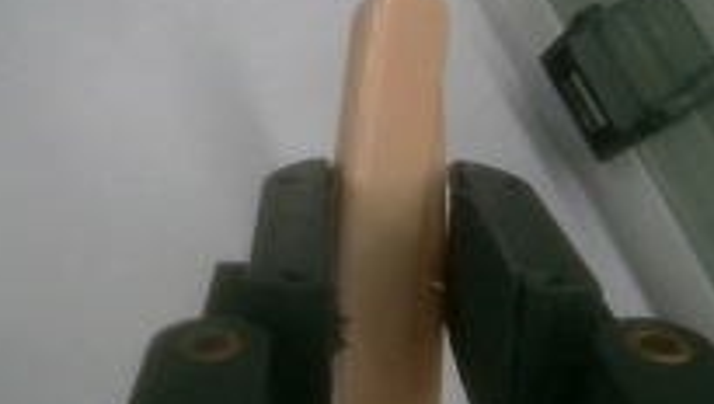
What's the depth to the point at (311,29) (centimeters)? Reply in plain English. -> The camera is 17.1 centimeters from the point at (311,29).
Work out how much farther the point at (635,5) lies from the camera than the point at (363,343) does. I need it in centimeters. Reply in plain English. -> 4.7 centimeters behind.
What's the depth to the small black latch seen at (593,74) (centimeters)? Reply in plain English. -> Roughly 14.8 centimeters from the viewpoint.
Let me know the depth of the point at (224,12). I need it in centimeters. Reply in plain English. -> That's 17.0 centimeters.
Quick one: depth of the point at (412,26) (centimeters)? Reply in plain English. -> 8.8 centimeters or so.
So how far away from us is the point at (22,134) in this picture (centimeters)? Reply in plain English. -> Looks like 16.2 centimeters.
